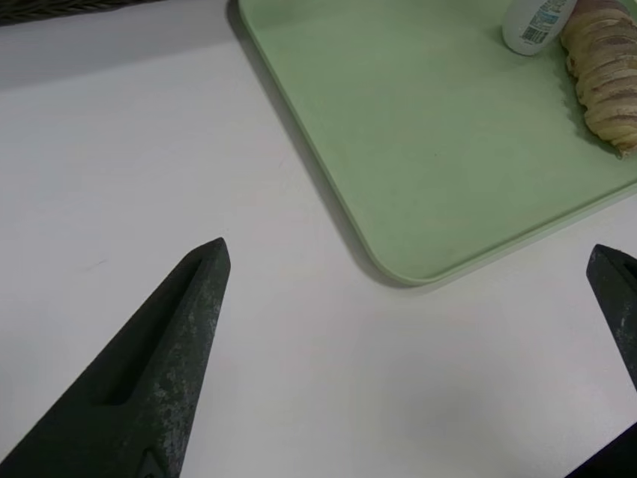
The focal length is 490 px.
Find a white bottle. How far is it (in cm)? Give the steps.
Pixel: (522, 31)
Edge pixels: (502, 27), (563, 27)
Apparent size = 563 - 502 = 61 px
Physical size ≈ 4.8 cm
Distance = focal length × physical size / apparent size = 490 × 4.8 / 61 = 38.6 cm
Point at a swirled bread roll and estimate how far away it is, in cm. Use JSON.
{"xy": [619, 88], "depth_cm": 37.5}
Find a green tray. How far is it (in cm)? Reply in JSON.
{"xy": [466, 162], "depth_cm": 35.9}
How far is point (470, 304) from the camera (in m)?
0.320
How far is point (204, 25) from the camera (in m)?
0.348
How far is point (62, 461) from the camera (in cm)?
6.5
